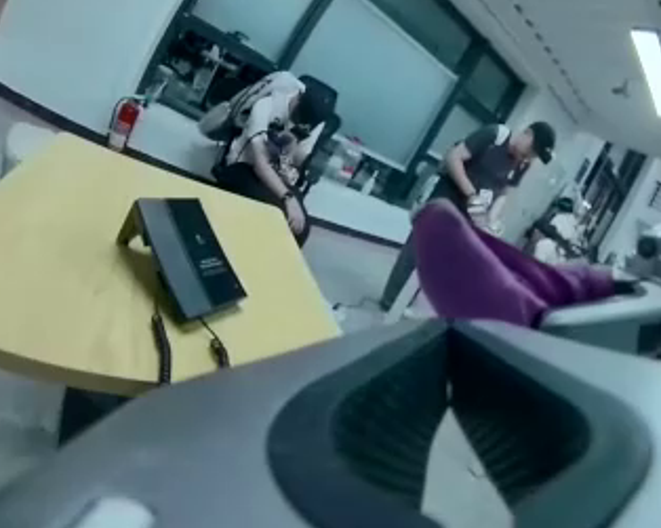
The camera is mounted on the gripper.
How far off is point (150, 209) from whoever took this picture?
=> 47.8cm
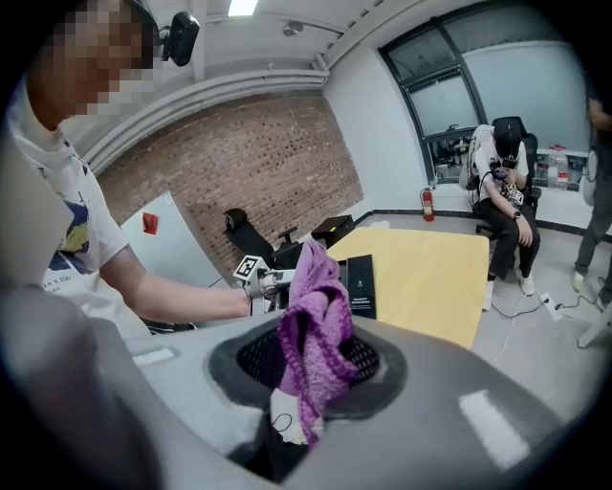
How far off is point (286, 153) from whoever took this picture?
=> 179.2cm
